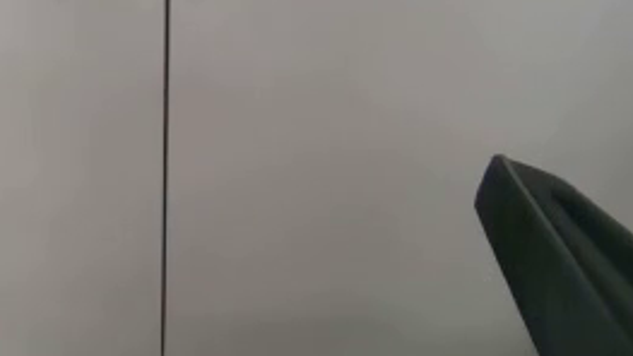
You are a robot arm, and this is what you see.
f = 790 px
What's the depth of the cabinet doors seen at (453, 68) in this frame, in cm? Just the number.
49.0
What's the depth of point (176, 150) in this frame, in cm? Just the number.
49.3
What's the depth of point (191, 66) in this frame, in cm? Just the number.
45.6
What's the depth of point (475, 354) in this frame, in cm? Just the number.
68.0
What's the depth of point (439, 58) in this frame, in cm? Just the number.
48.4
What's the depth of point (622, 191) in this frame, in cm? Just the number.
58.0
